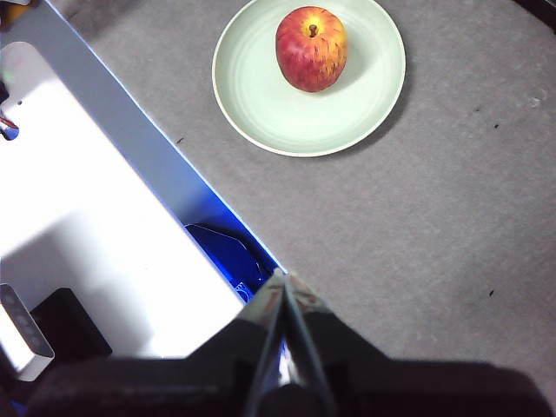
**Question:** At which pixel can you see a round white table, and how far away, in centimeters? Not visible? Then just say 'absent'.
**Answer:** absent

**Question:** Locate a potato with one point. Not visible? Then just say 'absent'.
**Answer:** absent

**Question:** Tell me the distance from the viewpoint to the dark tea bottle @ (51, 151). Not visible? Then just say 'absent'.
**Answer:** absent

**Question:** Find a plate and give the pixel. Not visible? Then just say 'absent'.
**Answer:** (261, 104)

